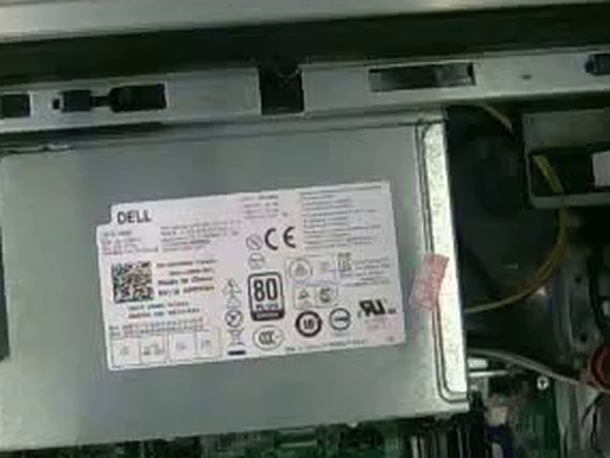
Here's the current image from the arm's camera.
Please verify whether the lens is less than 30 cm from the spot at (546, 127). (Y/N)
Y
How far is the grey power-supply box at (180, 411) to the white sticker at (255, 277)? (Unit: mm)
My estimate is 40 mm.
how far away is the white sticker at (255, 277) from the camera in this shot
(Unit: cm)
Roughly 22.0 cm from the viewpoint.
